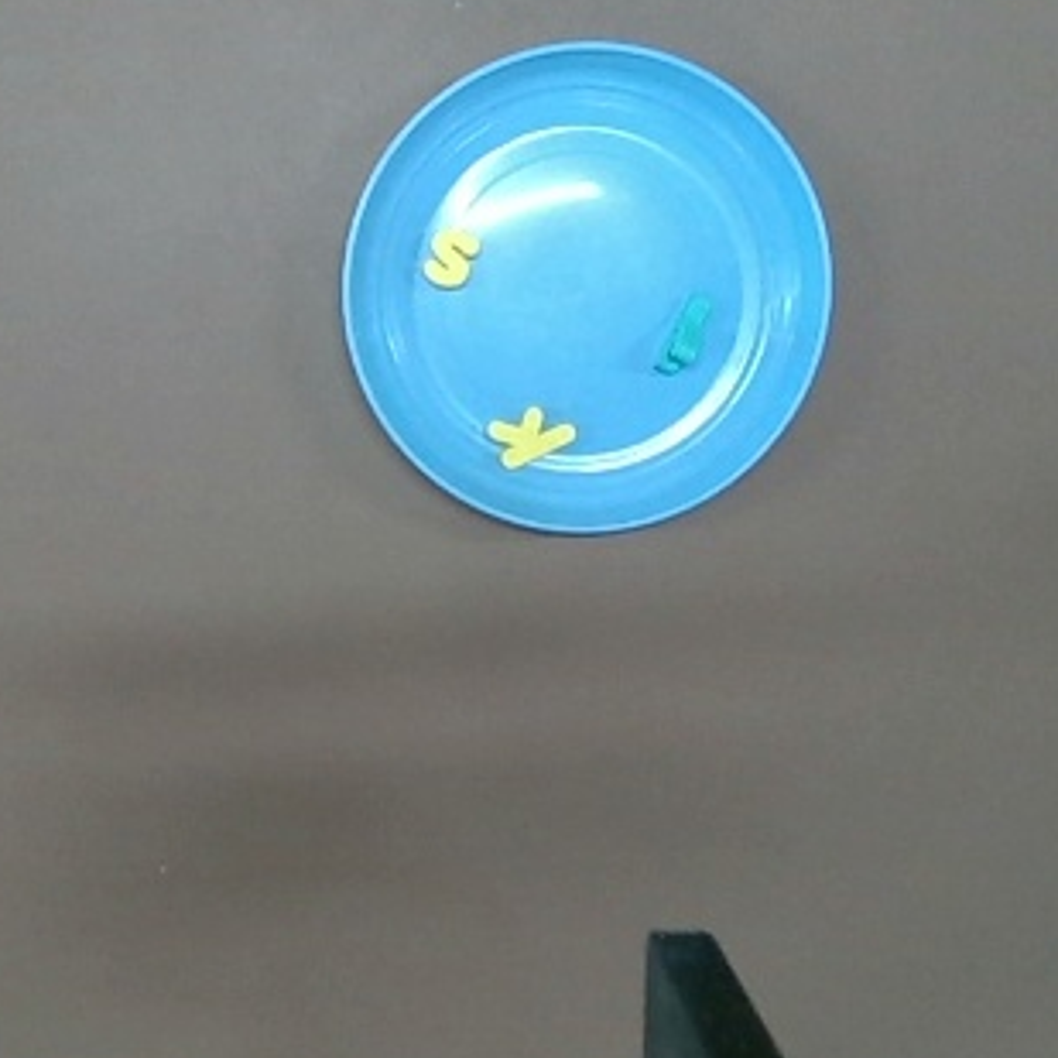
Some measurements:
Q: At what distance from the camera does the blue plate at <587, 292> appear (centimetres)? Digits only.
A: 55.5
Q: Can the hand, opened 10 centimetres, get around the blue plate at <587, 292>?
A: no
